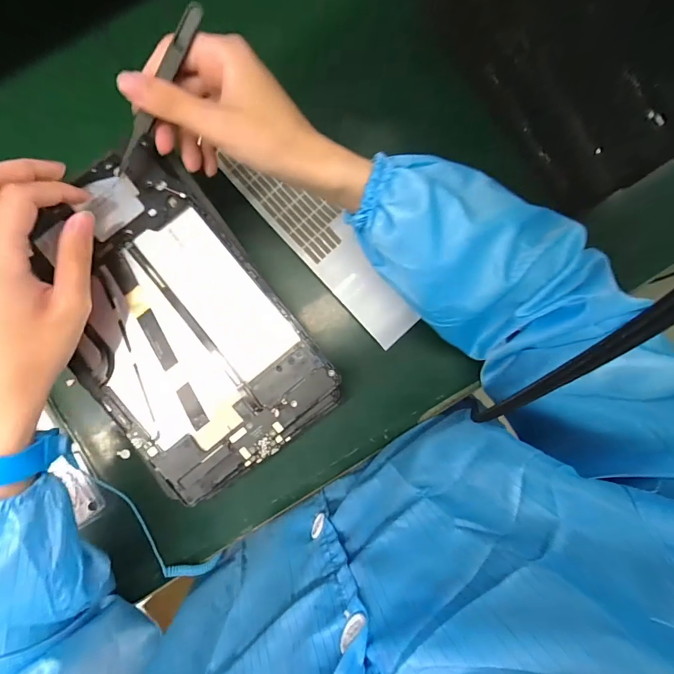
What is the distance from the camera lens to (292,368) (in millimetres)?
297

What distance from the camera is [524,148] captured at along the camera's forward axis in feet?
1.309

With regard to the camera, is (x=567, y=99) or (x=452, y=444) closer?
(x=452, y=444)

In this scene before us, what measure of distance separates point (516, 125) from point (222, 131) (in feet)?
1.022

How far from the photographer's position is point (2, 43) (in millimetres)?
475

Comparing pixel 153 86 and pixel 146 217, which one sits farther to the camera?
pixel 146 217

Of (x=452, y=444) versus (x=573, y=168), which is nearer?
(x=452, y=444)

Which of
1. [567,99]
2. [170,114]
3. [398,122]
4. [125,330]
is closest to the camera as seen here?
[170,114]

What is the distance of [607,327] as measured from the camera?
0.929 ft

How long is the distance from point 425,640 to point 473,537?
6.1cm

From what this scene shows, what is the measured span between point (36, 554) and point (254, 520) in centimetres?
18.6

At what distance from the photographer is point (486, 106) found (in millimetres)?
411

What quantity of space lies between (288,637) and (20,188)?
1.004 ft

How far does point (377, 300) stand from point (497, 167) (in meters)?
0.205

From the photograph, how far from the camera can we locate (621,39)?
0.320 meters

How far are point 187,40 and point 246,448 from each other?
275 mm

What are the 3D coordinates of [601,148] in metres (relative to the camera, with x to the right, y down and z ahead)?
(0.232, -0.165, 0.343)

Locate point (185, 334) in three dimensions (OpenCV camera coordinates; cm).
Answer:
(-11.4, -0.2, 29.3)

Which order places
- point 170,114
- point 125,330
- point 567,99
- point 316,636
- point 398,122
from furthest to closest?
point 398,122 → point 567,99 → point 125,330 → point 170,114 → point 316,636

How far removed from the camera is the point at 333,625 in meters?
0.222

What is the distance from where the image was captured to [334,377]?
29.9cm

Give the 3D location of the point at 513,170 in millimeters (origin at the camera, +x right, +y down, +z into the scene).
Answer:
(186, -175, 411)

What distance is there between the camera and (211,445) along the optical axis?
29.4cm
